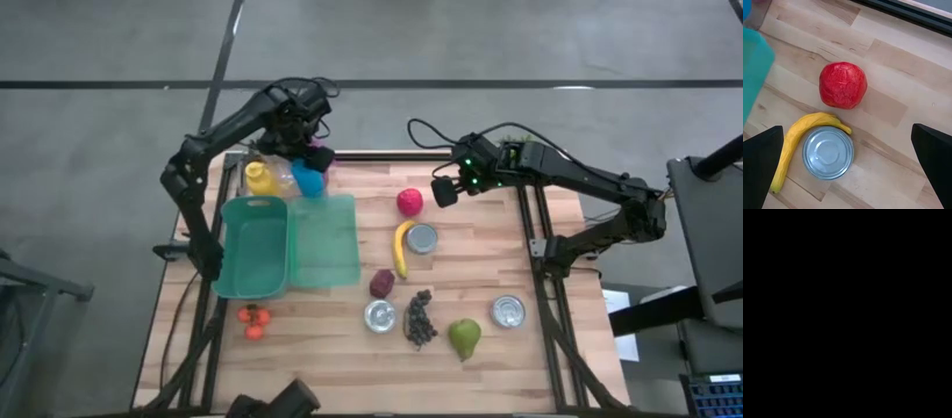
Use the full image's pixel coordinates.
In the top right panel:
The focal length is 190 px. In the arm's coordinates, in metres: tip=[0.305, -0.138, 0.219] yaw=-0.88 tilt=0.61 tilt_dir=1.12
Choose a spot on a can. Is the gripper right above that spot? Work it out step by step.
Can: at (828, 152)
Going straight down, the gripper lands at: (877, 139)
Gap right in the image ≈ -0.078 m
Gap up in the image ≈ -0.022 m
Image right, in the arm's axes = (cos(yaw), sin(yaw)) = (cos(-0.88), sin(-0.88)) = (0.637, -0.771)
Image up, in the arm's axes = (-sin(yaw), cos(yaw)) = (0.771, 0.637)
Move = gap right · image right + gap up · image up = -0.078 · (0.637, -0.771) + (-0.022) · (0.771, 0.637) = (-0.067, 0.046) m
Target = tip + move = (0.305, -0.138) + (-0.067, 0.046) = (0.238, -0.092) m
Distance to move = √((-0.067)² + 0.046²) = 0.081 m
Lined up (within 0.02 m)? 0.081 ≥ 0.02, so no
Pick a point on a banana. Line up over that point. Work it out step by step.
Banana: at (795, 145)
Going straight down, the gripper lands at: (877, 139)
Gap right in the image ≈ -0.139 m
Gap up in the image ≈ -0.010 m
Image right, in the arm's axes = (cos(yaw), sin(yaw)) = (cos(-0.88), sin(-0.88)) = (0.637, -0.771)
Image up, in the arm's axes = (-sin(yaw), cos(yaw)) = (0.771, 0.637)
Move = gap right · image right + gap up · image up = -0.139 · (0.637, -0.771) + (-0.010) · (0.771, 0.637) = (-0.096, 0.101) m
Target = tip + move = (0.305, -0.138) + (-0.096, 0.101) = (0.209, -0.037) m
Distance to move = √((-0.096)² + 0.101²) = 0.139 m
Lined up to begin with (within 0.02 m)? 0.139 ≥ 0.02, so no
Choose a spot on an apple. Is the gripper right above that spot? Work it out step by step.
Apple: at (843, 85)
Going straight down, the gripper lands at: (877, 139)
Gap right in the image ≈ -0.041 m
Gap up in the image ≈ 0.077 m
Image right, in the arm's axes = (cos(yaw), sin(yaw)) = (cos(-0.88), sin(-0.88)) = (0.637, -0.771)
Image up, in the arm's axes = (-sin(yaw), cos(yaw)) = (0.771, 0.637)
Move = gap right · image right + gap up · image up = -0.041 · (0.637, -0.771) + 0.077 · (0.771, 0.637) = (0.033, 0.081) m
Target = tip + move = (0.305, -0.138) + (0.033, 0.081) = (0.338, -0.057) m
Distance to move = √(0.033² + 0.081²) = 0.087 m
Lined up (within 0.02 m)? 0.087 ≥ 0.02, so no
